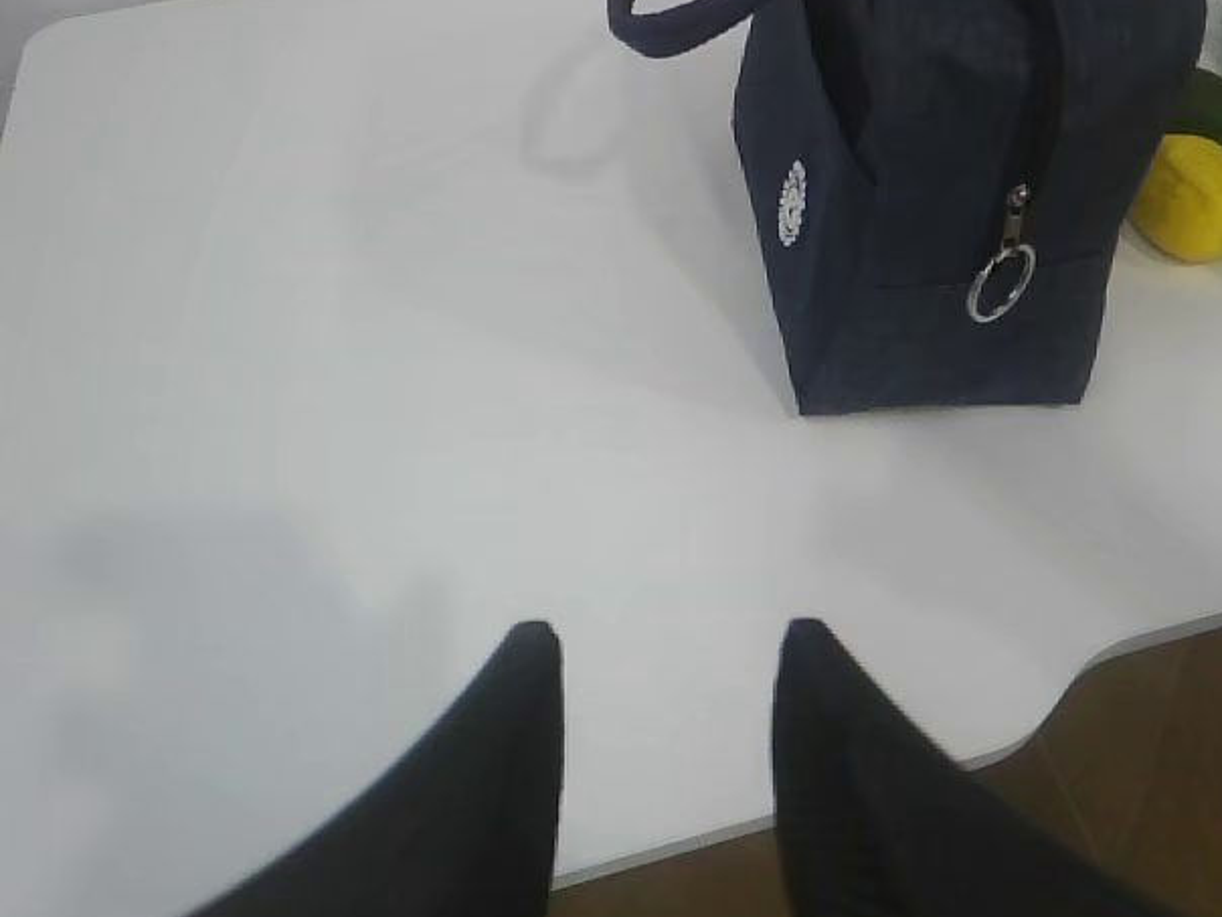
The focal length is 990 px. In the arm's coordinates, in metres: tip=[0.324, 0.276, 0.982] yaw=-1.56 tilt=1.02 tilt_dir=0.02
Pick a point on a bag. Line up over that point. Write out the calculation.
Bag: pixel (951, 179)
Spot straight below the gripper: below the picture
Gap right in the picture ≈ 0.090 m
Gap up in the picture ≈ 0.213 m
Picture right, in the arm's axes = (cos(yaw), sin(yaw)) = (cos(-1.56), sin(-1.56)) = (0.011, -1.000)
Picture up, in the arm's axes = (-sin(yaw), cos(yaw)) = (1.000, 0.011)
Move = gap right × picture right + gap up × picture up = 0.090 × (0.011, -1.000) + 0.213 × (1.000, 0.011) = (0.214, -0.088) m
Goal = tip + move = (0.324, 0.276) + (0.214, -0.088) = (0.538, 0.188) m
Distance to move = √(0.214² + (-0.088)²) = 0.231 m
Lined up before moving (within 0.02 m)? 0.231 ≥ 0.02, so no
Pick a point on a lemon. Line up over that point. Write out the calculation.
Lemon: pixel (1194, 197)
Spot straight below the gripper: below the picture
Gap right in the picture ≈ 0.235 m
Gap up in the picture ≈ 0.312 m
Picture right, in the arm's axes = (cos(yaw), sin(yaw)) = (cos(-1.56), sin(-1.56)) = (0.011, -1.000)
Picture up, in the arm's axes = (-sin(yaw), cos(yaw)) = (1.000, 0.011)
Move = gap right × picture right + gap up × picture up = 0.235 × (0.011, -1.000) + 0.312 × (1.000, 0.011) = (0.315, -0.232) m
Goal = tip + move = (0.324, 0.276) + (0.315, -0.232) = (0.639, 0.044) m
Distance to move = √(0.315² + (-0.232)²) = 0.391 m
Lined up before moving (within 0.02 m)? 0.391 ≥ 0.02, so no
